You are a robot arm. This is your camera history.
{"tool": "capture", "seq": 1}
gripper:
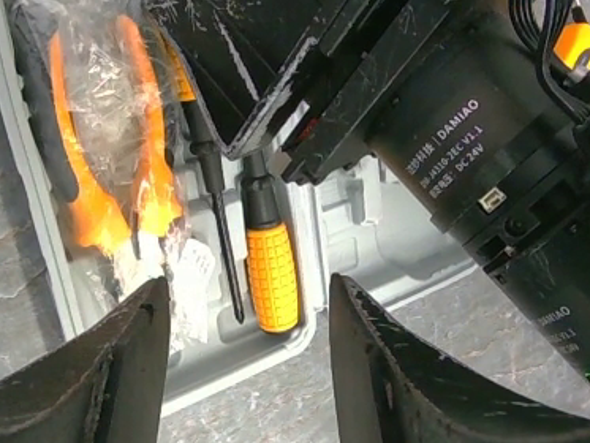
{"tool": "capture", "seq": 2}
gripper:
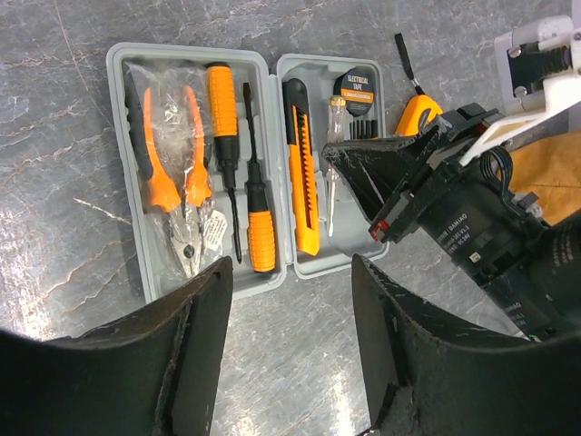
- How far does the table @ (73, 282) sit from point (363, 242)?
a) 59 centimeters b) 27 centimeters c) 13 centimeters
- b
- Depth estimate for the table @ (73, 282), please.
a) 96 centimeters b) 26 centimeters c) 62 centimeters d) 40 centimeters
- b
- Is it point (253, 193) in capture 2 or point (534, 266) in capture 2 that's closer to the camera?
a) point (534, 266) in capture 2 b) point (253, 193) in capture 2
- a
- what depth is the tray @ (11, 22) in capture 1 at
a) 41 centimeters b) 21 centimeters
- b
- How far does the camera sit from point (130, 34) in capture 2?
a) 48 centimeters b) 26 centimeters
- b
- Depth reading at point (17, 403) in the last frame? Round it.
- 4 centimeters.
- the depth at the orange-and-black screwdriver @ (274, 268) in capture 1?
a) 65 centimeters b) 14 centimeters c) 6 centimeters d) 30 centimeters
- d
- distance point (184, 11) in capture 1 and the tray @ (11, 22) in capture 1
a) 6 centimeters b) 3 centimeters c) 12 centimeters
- a
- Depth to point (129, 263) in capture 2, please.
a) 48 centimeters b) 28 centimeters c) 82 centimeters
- b
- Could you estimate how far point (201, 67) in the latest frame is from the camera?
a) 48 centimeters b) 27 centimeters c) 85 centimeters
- b
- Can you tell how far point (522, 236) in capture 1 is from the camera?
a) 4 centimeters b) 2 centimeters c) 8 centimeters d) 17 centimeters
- d
